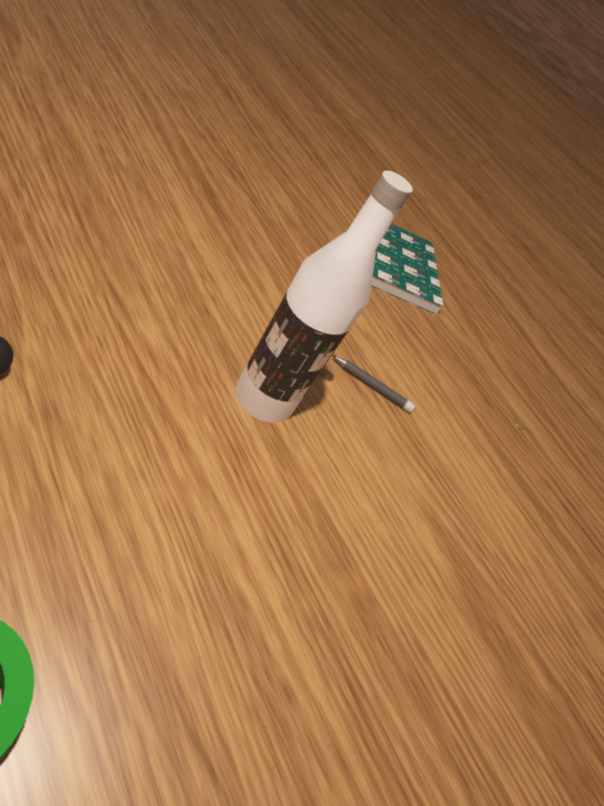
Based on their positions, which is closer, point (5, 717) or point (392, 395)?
point (5, 717)

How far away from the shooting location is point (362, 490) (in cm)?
68.6

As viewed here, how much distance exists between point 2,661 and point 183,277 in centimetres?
51.5

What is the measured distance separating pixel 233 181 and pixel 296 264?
207mm

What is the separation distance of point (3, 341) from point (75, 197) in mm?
323

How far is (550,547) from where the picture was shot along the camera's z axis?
766 millimetres

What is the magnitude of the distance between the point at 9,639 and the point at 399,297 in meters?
0.768

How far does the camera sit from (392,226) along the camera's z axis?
111.5 centimetres

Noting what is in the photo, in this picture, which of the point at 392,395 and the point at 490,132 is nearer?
the point at 392,395

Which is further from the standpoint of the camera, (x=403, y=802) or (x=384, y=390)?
(x=384, y=390)

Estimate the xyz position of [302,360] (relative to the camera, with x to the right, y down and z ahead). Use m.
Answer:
(0.000, -0.044, 0.614)

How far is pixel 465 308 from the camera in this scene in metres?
1.076

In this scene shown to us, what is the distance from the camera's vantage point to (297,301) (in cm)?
57.9

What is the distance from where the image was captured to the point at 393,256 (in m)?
1.039

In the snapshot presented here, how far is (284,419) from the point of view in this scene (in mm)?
700

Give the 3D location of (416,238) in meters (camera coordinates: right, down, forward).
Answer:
(0.218, -0.312, 1.125)

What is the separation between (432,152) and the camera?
60.74 inches
